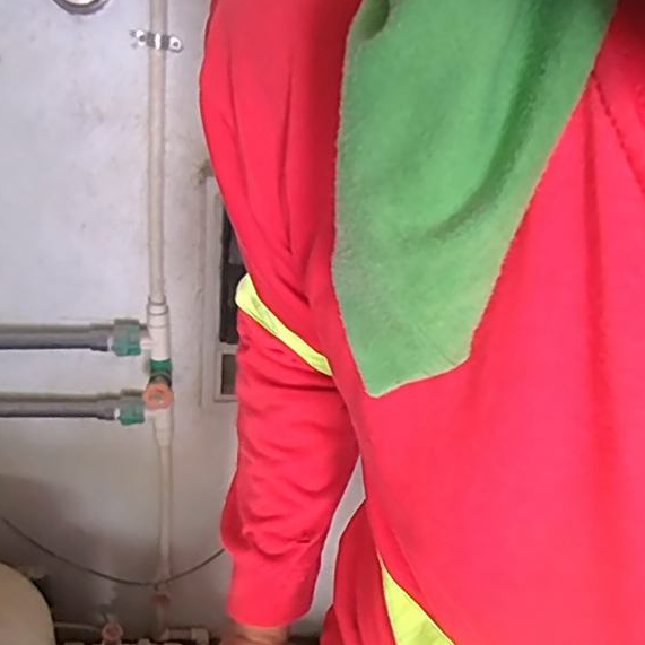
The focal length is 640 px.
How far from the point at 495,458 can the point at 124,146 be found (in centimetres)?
110.7

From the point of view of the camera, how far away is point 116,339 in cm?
124.6

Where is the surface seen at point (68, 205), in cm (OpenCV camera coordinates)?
(-46.4, -21.0, 117.5)

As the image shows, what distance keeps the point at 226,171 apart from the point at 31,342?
1.116 meters

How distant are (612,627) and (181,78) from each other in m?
1.090

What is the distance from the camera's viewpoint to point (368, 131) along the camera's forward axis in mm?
153

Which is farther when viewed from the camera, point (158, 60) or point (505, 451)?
point (158, 60)

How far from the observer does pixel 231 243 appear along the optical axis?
117.8cm

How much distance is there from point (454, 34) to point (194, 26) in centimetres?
107.2

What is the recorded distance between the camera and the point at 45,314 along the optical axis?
4.022 ft

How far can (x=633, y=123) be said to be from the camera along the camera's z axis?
15.2 centimetres

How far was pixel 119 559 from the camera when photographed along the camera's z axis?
1.446m

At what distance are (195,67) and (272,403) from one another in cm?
85.8

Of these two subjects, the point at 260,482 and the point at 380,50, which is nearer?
the point at 380,50

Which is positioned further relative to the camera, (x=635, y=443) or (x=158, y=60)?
(x=158, y=60)

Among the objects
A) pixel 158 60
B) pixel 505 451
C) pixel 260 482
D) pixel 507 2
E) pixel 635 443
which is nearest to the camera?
pixel 507 2

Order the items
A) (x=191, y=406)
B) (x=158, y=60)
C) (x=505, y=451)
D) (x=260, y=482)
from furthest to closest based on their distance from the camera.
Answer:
(x=191, y=406)
(x=158, y=60)
(x=260, y=482)
(x=505, y=451)

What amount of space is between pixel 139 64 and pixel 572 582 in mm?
1106

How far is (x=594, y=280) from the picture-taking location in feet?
0.537

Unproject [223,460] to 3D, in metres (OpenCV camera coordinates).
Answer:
(-0.252, 0.350, 1.582)

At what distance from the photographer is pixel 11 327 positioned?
1207 mm

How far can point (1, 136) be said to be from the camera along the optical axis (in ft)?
3.712

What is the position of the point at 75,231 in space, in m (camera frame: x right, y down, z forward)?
(-0.460, -0.166, 1.193)
